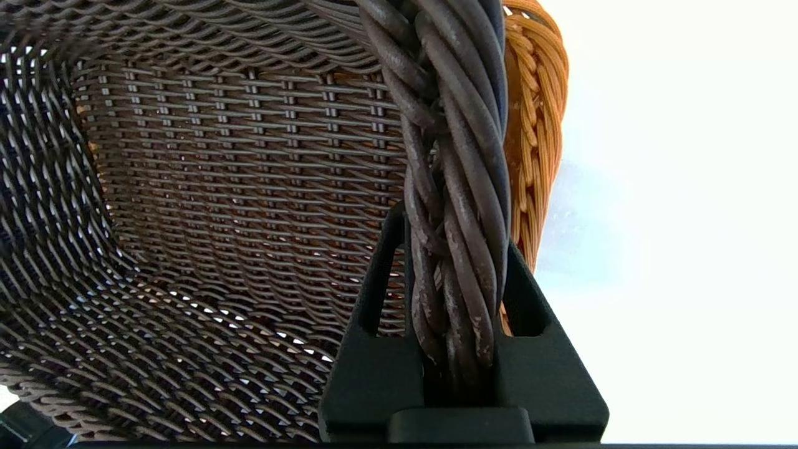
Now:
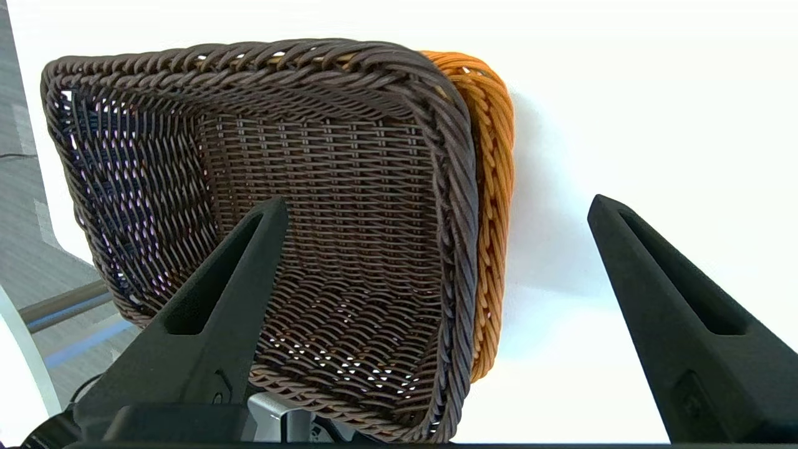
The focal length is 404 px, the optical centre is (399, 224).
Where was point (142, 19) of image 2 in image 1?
out of view
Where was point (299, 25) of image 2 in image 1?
out of view
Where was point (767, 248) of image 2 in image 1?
out of view
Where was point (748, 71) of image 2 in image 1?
out of view
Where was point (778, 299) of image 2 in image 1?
out of view
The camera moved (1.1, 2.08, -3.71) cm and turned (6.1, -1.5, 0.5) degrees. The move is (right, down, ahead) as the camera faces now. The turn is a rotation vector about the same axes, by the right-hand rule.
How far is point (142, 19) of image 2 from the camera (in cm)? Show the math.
In image 1: out of view, so can't triangulate
Depth: about 46.4 cm
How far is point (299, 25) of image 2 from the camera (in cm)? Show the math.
In image 1: out of view, so can't triangulate
Depth: about 36.9 cm
